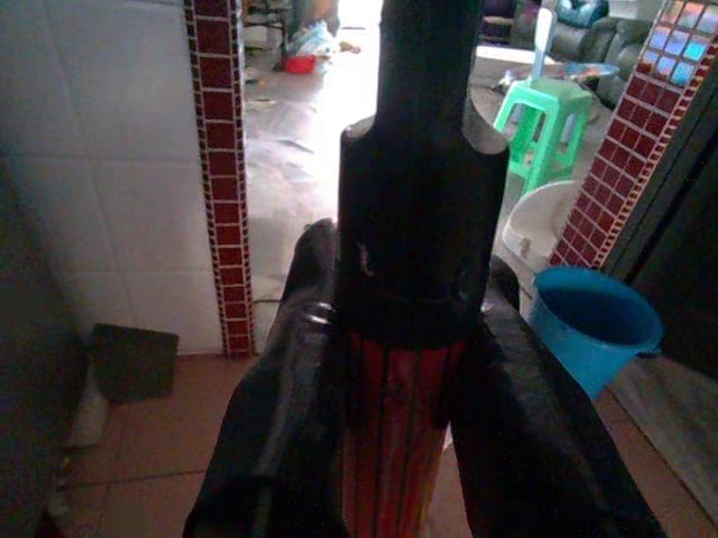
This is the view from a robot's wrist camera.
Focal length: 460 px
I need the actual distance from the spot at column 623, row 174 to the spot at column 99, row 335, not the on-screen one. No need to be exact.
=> The segment joining the spot at column 623, row 174 and the spot at column 99, row 335 has a length of 48 inches.
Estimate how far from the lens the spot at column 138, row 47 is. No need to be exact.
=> Seen from the camera, the spot at column 138, row 47 lies at a depth of 26 inches.
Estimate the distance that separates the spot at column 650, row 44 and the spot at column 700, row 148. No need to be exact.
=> The direct distance between the spot at column 650, row 44 and the spot at column 700, row 148 works out to 10 inches.
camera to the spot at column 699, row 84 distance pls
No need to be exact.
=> The distance from the camera to the spot at column 699, row 84 is 36 inches.
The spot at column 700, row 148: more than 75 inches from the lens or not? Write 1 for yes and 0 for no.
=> 0
